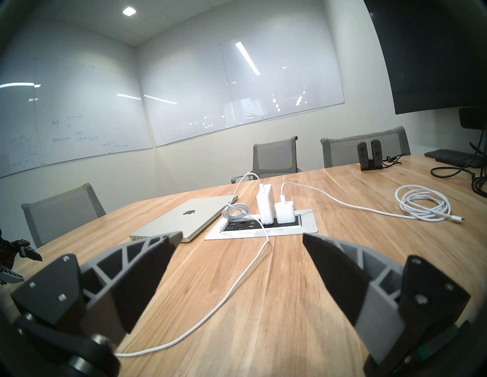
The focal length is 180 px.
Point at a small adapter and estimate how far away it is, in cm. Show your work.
Position in the image: (264, 196)
Endpoints: (262, 184), (269, 224)
Size in pixels = √((269 - 262)² + (224 - 184)²) = 41 px
Actual size ≈ 9.6 cm
Distance from the camera = focal length × actual size / size in pixels = 180 × 9.6 / 41 = 42.1 cm
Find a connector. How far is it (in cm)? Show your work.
Position in the image: (284, 208)
Endpoints: (275, 210), (293, 208)
Size in pixels = √((293 - 275)² + (210 - 208)²) = 18 px
Actual size ≈ 4.1 cm
Distance from the camera = focal length × actual size / size in pixels = 180 × 4.1 / 18 = 41.0 cm
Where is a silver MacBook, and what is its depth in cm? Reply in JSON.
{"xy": [190, 218], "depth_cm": 53.7}
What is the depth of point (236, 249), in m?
0.351
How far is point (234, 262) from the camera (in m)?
0.310
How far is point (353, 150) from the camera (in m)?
0.905
